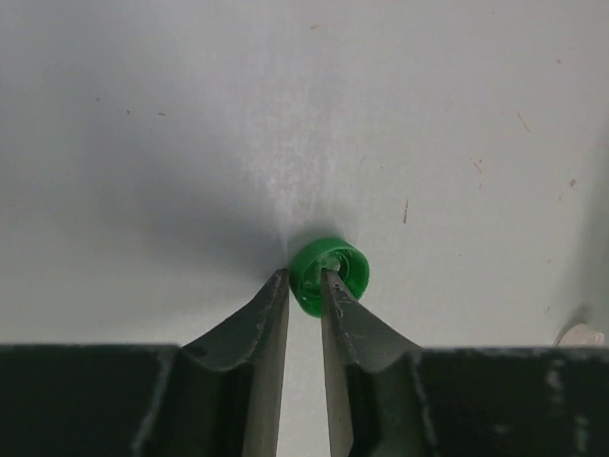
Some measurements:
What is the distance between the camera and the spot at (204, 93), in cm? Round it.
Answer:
The spot at (204, 93) sits about 11 centimetres away.
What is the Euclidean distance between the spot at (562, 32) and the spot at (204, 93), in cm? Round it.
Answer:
About 15 centimetres, straight-line.
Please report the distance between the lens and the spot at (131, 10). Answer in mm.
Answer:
It's about 100 millimetres away.
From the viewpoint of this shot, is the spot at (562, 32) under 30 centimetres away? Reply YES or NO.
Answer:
YES
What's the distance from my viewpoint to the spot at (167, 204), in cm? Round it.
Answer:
It's about 12 centimetres away.
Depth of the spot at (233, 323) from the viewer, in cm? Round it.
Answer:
Somewhere near 9 centimetres.
